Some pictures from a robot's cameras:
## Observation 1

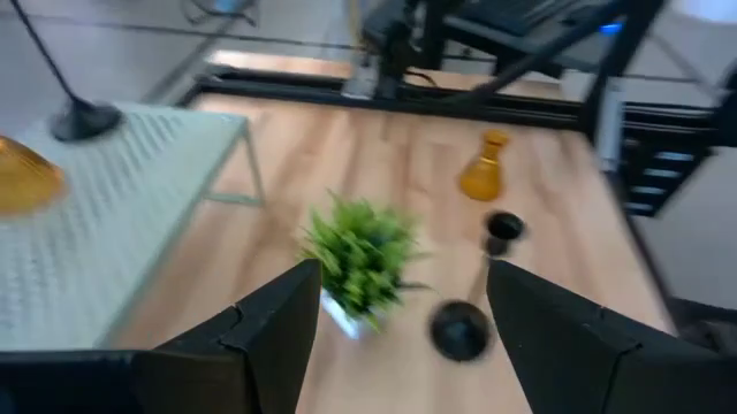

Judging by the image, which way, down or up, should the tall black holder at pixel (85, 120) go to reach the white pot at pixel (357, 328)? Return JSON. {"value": "down"}
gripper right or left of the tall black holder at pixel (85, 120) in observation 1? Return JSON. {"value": "right"}
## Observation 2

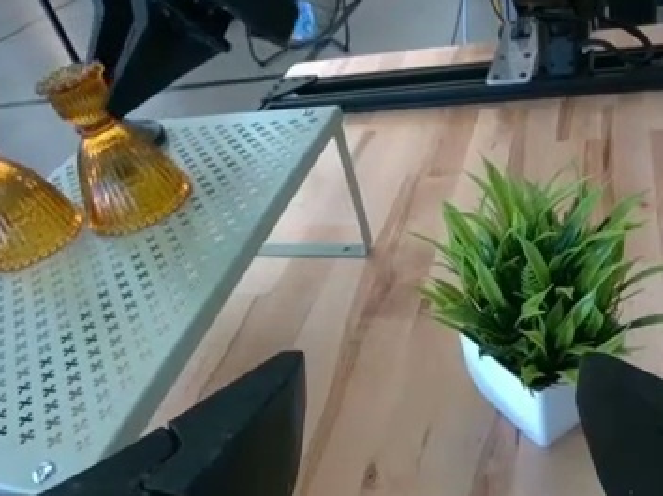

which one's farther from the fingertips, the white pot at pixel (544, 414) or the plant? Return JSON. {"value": "white pot"}
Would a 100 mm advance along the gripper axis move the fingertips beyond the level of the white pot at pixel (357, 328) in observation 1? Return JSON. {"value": false}
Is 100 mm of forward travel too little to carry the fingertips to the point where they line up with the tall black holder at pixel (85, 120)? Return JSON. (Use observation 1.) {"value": true}
